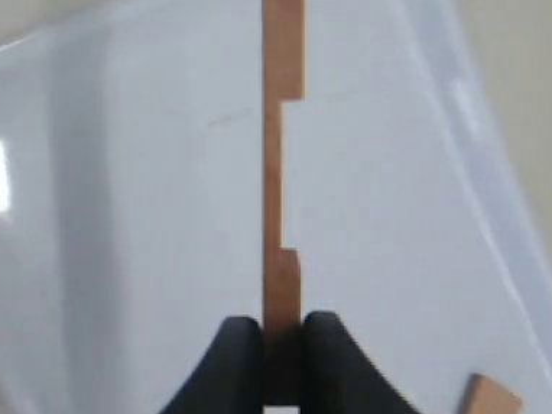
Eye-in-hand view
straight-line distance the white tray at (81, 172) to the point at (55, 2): 5.2cm
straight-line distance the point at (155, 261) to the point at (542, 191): 17.8cm
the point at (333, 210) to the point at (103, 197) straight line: 8.5cm
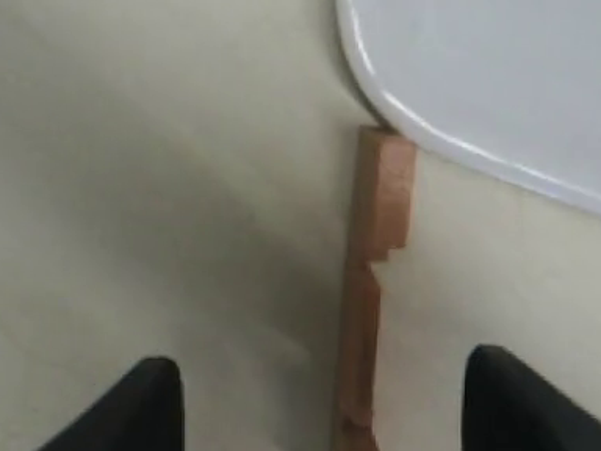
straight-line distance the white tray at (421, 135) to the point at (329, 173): 1.9cm
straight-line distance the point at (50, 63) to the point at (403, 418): 9.7cm
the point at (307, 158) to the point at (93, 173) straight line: 4.0cm
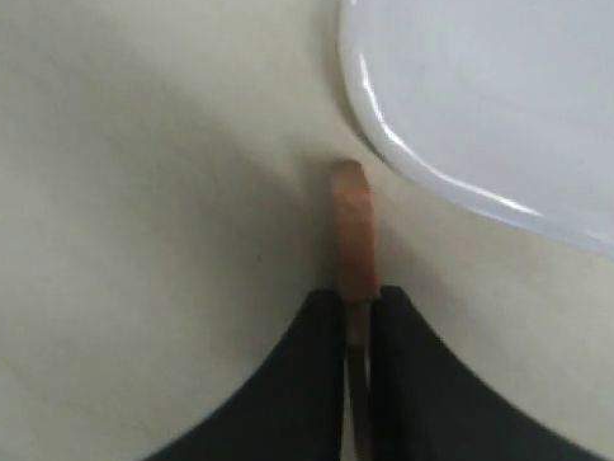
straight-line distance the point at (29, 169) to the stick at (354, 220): 6.0cm
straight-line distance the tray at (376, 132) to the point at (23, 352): 8.0cm
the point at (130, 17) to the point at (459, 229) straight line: 7.3cm
